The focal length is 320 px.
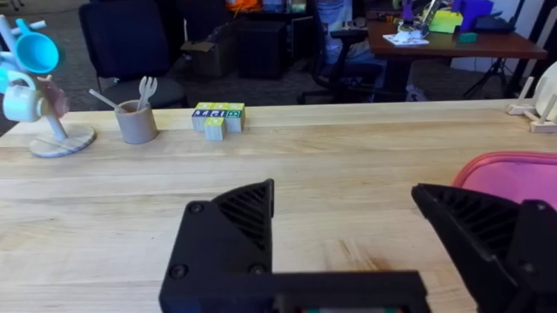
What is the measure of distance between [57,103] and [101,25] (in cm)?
138.2

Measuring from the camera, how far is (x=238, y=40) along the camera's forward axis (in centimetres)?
282.8

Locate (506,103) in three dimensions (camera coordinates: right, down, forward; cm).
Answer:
(44.2, -10.7, 60.7)

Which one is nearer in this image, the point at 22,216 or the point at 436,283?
the point at 436,283

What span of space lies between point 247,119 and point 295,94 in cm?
210.4

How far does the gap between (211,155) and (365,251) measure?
27.3cm

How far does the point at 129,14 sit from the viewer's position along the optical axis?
1.627 metres

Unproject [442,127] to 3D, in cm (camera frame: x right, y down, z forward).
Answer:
(28.6, -5.6, 54.5)

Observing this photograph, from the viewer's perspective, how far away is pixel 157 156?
497 mm

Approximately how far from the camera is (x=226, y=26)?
286.9 cm

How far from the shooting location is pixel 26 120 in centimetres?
46.1

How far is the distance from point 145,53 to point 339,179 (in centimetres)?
165.0

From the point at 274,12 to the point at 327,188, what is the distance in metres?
2.951

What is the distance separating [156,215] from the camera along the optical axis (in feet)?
1.312

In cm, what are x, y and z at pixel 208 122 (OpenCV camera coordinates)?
(-11.3, -6.3, 52.7)

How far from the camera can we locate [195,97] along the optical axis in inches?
103.32

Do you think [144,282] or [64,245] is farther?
[64,245]

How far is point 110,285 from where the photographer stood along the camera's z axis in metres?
0.324

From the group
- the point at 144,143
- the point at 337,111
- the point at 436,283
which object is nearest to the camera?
the point at 436,283

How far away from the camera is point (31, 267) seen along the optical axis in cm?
34.3

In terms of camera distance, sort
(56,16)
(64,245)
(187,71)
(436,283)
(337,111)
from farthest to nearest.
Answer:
(56,16), (187,71), (337,111), (64,245), (436,283)

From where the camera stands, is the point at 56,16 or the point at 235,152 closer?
the point at 235,152

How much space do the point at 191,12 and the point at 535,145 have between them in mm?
2775
